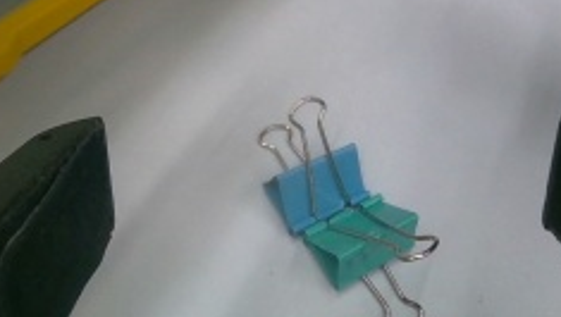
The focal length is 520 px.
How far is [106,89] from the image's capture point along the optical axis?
25.1 centimetres

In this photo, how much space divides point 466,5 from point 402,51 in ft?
0.233

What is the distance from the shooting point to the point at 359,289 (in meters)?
0.223

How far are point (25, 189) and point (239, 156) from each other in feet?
0.580

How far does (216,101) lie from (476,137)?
0.139m

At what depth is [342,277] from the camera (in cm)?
21.7

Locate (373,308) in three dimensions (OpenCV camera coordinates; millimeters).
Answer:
(38, 61, 220)

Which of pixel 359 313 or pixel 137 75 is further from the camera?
pixel 137 75

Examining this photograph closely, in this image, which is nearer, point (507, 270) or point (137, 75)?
point (507, 270)

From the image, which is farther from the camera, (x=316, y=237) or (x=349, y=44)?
(x=349, y=44)

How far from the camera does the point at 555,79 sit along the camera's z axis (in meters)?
0.311

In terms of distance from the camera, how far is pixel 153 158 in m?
0.237

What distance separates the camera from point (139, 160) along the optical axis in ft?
0.770

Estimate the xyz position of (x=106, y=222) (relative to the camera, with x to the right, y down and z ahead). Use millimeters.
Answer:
(-30, 11, 90)

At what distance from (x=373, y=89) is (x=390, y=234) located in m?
0.092

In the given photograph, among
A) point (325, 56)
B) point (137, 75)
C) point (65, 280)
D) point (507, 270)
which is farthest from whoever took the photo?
point (325, 56)

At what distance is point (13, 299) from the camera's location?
65mm

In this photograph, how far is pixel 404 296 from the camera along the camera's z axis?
224 millimetres

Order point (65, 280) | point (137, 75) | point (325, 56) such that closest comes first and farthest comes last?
point (65, 280), point (137, 75), point (325, 56)

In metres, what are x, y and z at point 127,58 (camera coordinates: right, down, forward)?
(-0.079, -0.052, 0.264)

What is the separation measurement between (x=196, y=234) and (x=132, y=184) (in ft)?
0.120

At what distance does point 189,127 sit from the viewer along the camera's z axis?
9.80 inches

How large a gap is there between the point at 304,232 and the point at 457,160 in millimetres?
95
